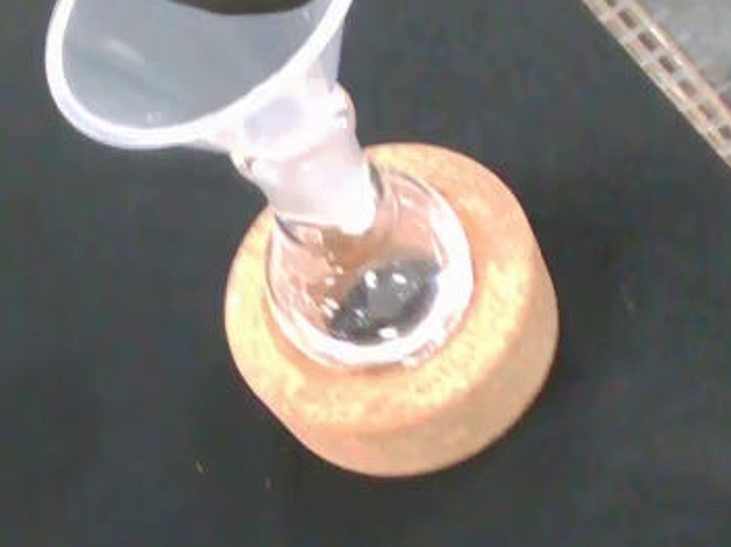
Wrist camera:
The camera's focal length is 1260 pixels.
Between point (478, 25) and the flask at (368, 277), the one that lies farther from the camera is point (478, 25).
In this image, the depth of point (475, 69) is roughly 37 cm.
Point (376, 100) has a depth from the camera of 38 cm.
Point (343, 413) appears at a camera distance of 29 cm.
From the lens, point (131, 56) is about 24 cm away.
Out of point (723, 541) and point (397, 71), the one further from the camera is point (397, 71).
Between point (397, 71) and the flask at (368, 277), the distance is 11 cm.
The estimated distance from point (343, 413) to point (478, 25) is 14 cm.
